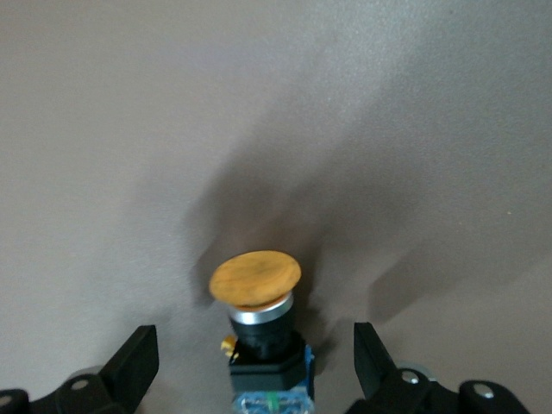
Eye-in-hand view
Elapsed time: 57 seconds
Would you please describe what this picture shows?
The picture shows two black gripper fingers at the bottom edge, with an object that has a round yellow-orange top, a silver ring and a dark body with a translucent blue part between them, against a plain grey surface with soft shadows.
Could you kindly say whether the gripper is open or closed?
The gripper is open, with its two black fingers spread apart.
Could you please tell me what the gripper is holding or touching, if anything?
The gripper does not appear to be holding anything, though an object with a round yellow-orange top is positioned between its fingers.
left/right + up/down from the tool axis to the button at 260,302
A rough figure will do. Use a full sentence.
To center the button at 260,302 on the tool axis, the gripper moves 4 millimeters to the right and 27 millimeters up.
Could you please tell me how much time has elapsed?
The elapsed time is 57 seconds.
